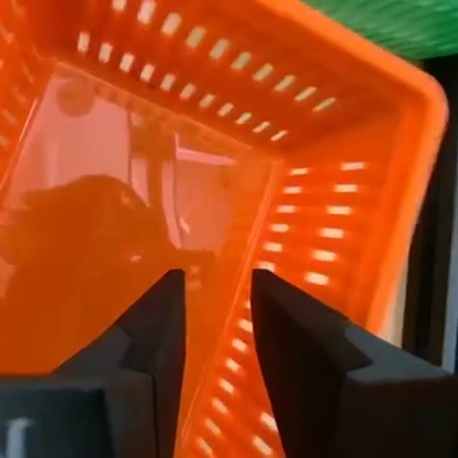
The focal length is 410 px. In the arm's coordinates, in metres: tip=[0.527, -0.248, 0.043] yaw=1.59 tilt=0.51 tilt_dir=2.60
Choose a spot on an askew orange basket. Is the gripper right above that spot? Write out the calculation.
Askew orange basket: pixel (118, 140)
Where the gripper would land: (172, 288)
Gap right in the picture ≈ -0.021 m
Gap up in the picture ≈ 0.055 m
Picture right, in the arm's axes = (cos(yaw), sin(yaw)) = (cos(1.59), sin(1.59)) = (-0.019, 1.000)
Picture up, in the arm's axes = (-sin(yaw), cos(yaw)) = (-1.000, -0.019)
Move = gap right × picture right + gap up × picture up = -0.021 × (-0.019, 1.000) + 0.055 × (-1.000, -0.019) = (-0.055, -0.022) m
New position = tip + move = (0.527, -0.248) + (-0.055, -0.022) = (0.472, -0.270) m
Distance to move = √((-0.055)² + (-0.022)²) = 0.059 m
Lined up (within 0.02 m)? 0.059 ≥ 0.02, so no
